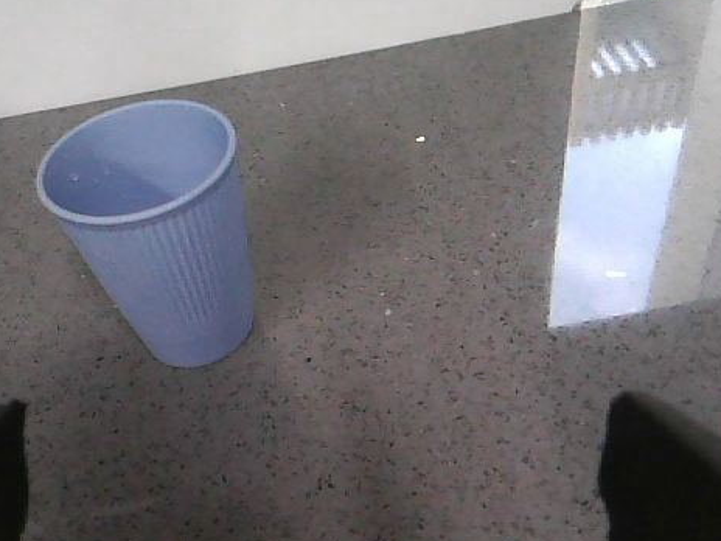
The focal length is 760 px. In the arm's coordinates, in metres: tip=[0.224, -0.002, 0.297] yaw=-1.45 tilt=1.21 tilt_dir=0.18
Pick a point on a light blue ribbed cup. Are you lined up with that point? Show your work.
Light blue ribbed cup: pixel (140, 184)
Spot straight below the gripper: below the image
Error right in the image ≈ -0.098 m
Error up in the image ≈ 0.216 m
Image right, in the arm's axes = (cos(yaw), sin(yaw)) = (cos(-1.45), sin(-1.45)) = (0.121, -0.993)
Image up, in the arm's axes = (-sin(yaw), cos(yaw)) = (0.993, 0.121)
Move = error right · image right + error up · image up = -0.098 · (0.121, -0.993) + 0.216 · (0.993, 0.121) = (0.203, 0.123) m
Goal = tip + move = (0.224, -0.002) + (0.203, 0.123) = (0.427, 0.121) m
Distance to move = √(0.203² + 0.123²) = 0.237 m
Lined up (within 0.02 m)? 0.237 ≥ 0.02, so no
